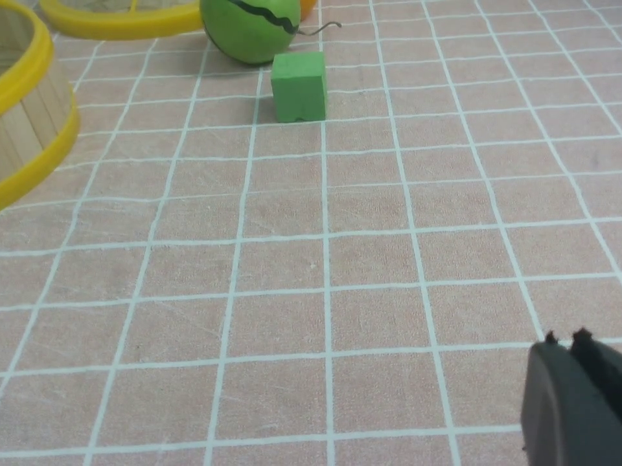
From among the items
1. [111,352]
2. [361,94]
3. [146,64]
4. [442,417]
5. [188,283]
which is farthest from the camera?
[146,64]

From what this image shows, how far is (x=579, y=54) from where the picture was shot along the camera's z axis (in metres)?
0.456

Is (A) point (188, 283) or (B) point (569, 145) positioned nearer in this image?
(A) point (188, 283)

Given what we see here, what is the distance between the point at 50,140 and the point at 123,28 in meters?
0.183

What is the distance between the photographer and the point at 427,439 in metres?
0.232

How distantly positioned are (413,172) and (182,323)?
0.167 metres

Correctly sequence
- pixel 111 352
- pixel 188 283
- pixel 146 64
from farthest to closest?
1. pixel 146 64
2. pixel 188 283
3. pixel 111 352

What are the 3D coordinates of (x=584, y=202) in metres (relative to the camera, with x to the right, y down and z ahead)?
(0.155, -0.017, 0.329)

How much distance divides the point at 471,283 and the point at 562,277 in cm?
4.5

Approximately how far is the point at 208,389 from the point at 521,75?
1.080 feet

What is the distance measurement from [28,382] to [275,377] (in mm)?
111

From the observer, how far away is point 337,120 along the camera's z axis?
1.349 ft

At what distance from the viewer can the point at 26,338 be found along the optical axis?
0.945 feet

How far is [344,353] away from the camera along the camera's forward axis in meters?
0.266

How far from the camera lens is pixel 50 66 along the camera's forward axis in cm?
38.4

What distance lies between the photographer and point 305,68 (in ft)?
1.294

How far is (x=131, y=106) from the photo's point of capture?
44.4 centimetres

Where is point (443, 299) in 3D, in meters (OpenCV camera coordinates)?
(0.065, 0.033, 0.285)

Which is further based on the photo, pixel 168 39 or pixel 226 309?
pixel 168 39

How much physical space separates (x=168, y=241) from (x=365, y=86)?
20.1 centimetres

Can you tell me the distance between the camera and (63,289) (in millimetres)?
310

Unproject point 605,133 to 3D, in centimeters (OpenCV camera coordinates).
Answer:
(19.0, -6.5, 37.6)

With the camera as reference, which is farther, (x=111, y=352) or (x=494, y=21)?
(x=494, y=21)
